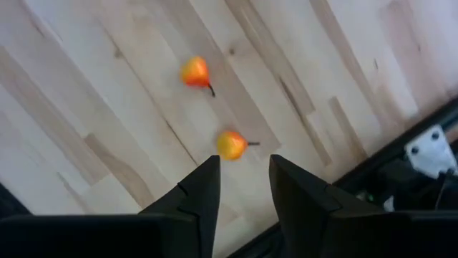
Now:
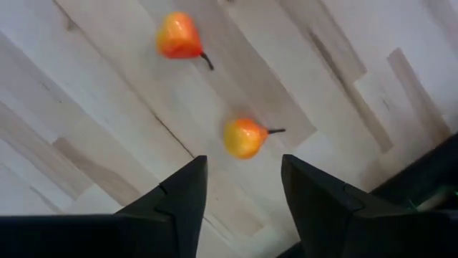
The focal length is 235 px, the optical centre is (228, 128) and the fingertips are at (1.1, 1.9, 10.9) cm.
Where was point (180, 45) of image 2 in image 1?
[197, 78]
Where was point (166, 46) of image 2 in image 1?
[187, 78]
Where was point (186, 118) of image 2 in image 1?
[191, 129]
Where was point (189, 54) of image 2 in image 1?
[201, 85]
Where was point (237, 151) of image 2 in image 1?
[226, 155]
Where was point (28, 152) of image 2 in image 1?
[61, 143]
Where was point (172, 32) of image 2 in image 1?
[193, 69]
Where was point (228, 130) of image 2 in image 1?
[221, 139]
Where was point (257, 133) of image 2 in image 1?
[241, 142]
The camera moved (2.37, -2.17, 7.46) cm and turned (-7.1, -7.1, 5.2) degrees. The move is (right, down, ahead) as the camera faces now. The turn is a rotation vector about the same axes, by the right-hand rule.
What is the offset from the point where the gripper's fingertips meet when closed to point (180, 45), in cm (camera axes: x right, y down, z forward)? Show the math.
Match in image 1: (197, 78)
Lens distortion: small
Corrected for the turn = (197, 78) rotated by (7.1, 7.1, -5.2) degrees = (220, 49)
Shift in x = 220 - 180 = 40 px
Pixels from centre = 220 - 228 = -8 px
Depth = (focal length · move right - pixels from centre · move ahead) / shift = (235 · 2.37 - (-8) · 7.46) / 40 = (556.95 - (-59.68)) / 40 = 616.63 / 40 = 15.4 cm
Right of the camera = (x - centre x) · depth / focal length = (180 - 228) · 15.4 / 235 = -3.1 cm
Down from the camera = (y - centre y) · depth / focal length = (45 - 128) · 15.4 / 235 = -5.4 cm
From the fingertips = (right, down, depth) - fingertips = (-3.1, -5.4, 15.4) - (1.1, 1.9, 10.9) = (-4.2, -7.3, 4.5) cm
Would closing now pinch that exact spot? no
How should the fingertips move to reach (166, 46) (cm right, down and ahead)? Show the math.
Match in image 1: (187, 78)
Lens distortion: small
Corrected for the turn = (187, 78) rotated by (7.1, 7.1, -5.2) degrees = (210, 50)
Shift in x = 210 - 166 = 44 px
Pixels from centre = 210 - 228 = -18 px
Depth = (focal length · move right - pixels from centre · move ahead) / shift = (235 · 2.37 - (-18) · 7.46) / 44 = (556.95 - (-134.28)) / 44 = 691.23 / 44 = 15.7 cm
Right of the camera = (x - centre x) · depth / focal length = (166 - 228) · 15.7 / 235 = -4.1 cm
Down from the camera = (y - centre y) · depth / focal length = (46 - 128) · 15.7 / 235 = -5.5 cm
From the fingertips = (right, down, depth) - fingertips = (-4.1, -5.5, 15.7) - (1.1, 1.9, 10.9) = (-5.2, -7.4, 4.8) cm
Would closing now pinch that exact spot? no
